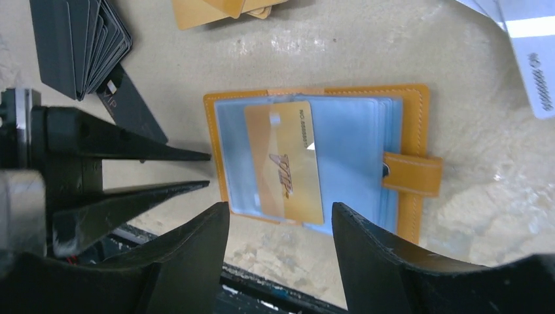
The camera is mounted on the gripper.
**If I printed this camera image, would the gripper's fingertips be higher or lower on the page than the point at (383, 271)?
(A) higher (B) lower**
(A)

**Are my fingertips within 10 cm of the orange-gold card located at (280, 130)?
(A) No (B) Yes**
(B)

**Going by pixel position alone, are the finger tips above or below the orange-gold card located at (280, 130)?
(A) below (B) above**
(A)

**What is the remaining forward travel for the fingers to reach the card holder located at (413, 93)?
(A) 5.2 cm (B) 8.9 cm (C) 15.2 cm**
(A)

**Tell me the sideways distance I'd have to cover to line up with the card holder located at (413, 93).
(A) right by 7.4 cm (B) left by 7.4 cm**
(A)

